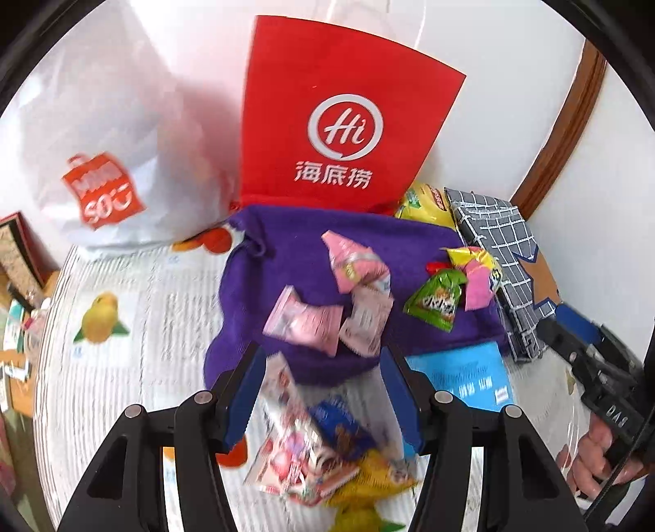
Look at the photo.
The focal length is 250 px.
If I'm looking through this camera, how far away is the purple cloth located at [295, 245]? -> 0.321 m
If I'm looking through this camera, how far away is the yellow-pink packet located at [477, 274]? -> 0.264 m
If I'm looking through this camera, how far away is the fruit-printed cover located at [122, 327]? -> 0.206 m
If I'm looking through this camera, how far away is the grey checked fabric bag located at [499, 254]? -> 0.393 m
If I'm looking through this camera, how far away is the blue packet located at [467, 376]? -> 0.199 m
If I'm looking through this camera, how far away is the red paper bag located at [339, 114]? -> 0.223 m
